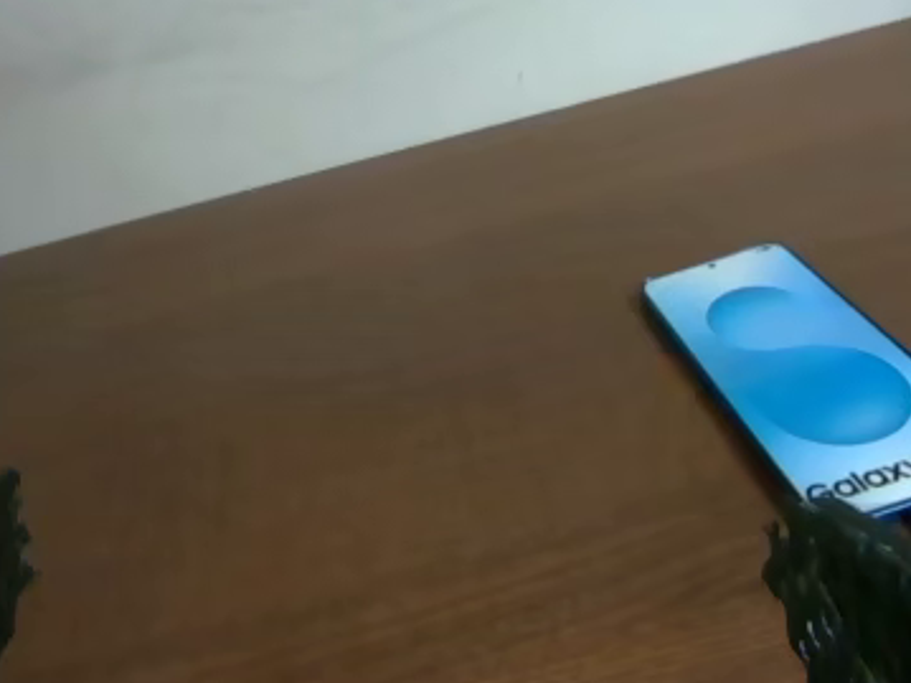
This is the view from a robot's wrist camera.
Q1. Distance the end effector must still advance to draw even with the phone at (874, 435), in meters? Leave out the unit.
A1. 0.165

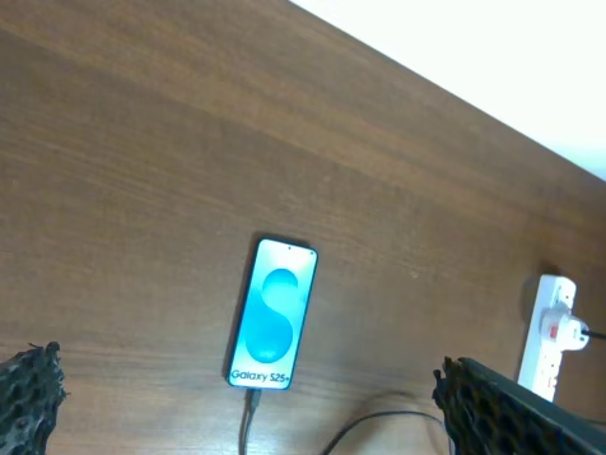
Q2. Distance the end effector must still advance to draw even with the phone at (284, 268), in meters? Leave out the unit.
A2. 0.312

